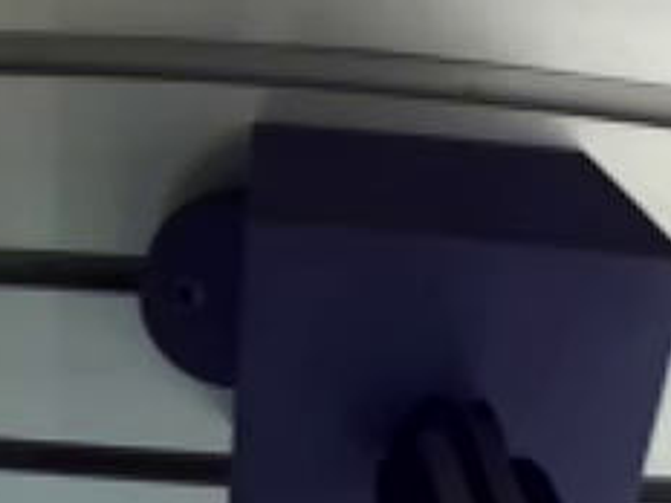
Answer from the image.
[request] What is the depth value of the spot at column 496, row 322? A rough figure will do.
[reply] Approximately 7 inches.
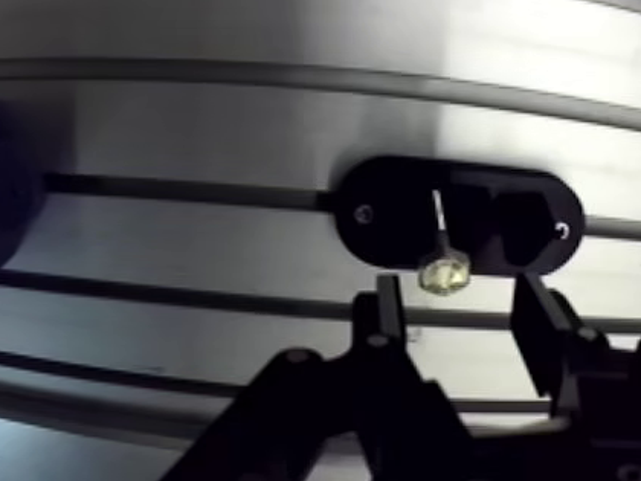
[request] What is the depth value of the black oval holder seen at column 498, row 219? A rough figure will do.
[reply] Approximately 8 inches.
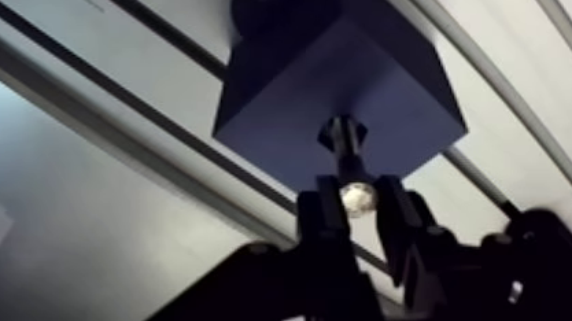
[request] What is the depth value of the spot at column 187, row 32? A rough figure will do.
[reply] Approximately 10 inches.
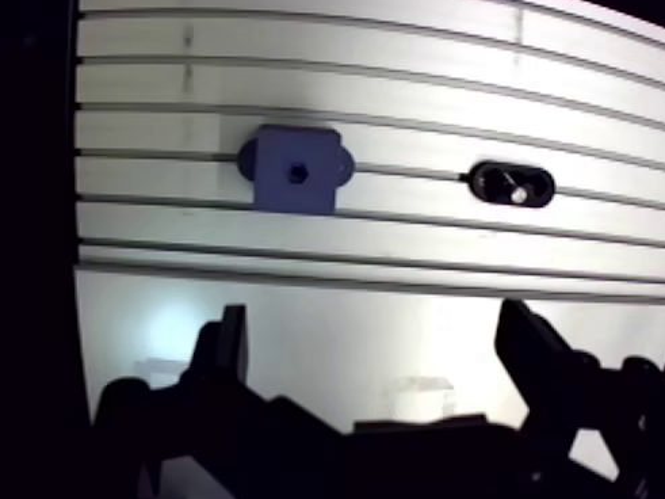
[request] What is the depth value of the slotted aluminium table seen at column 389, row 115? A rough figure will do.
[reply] Approximately 21 inches.
